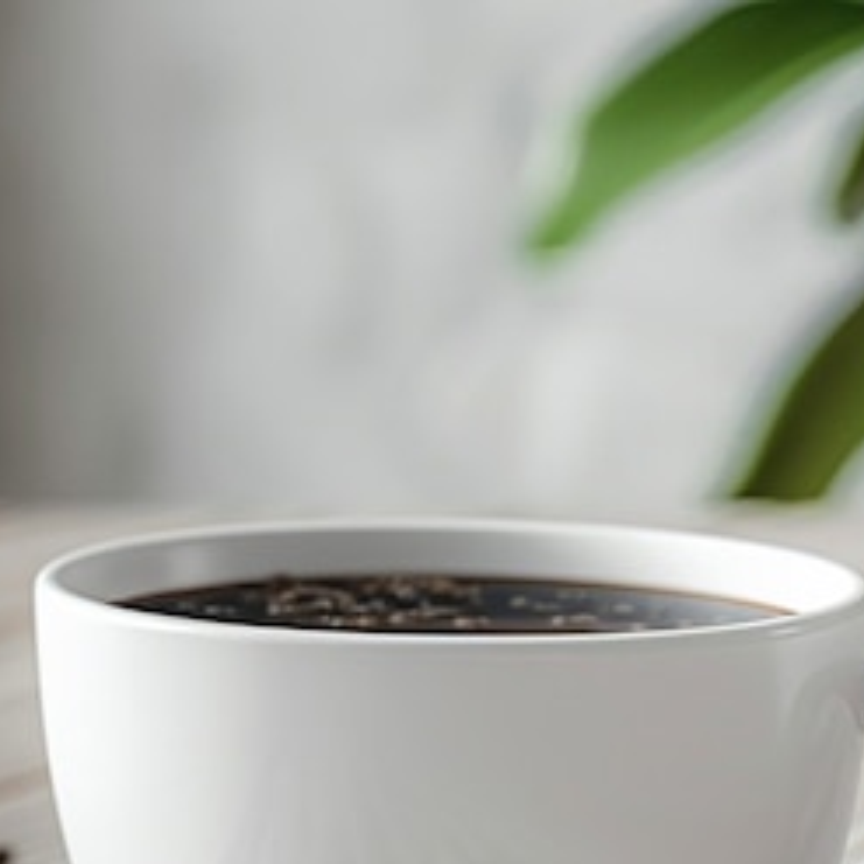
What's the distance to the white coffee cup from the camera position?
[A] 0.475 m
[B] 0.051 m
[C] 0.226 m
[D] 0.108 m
A

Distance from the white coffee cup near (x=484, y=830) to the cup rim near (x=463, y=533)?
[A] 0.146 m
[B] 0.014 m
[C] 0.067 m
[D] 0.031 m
C

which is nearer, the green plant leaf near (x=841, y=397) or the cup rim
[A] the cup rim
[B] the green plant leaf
A

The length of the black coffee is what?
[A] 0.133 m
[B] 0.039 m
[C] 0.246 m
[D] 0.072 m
D

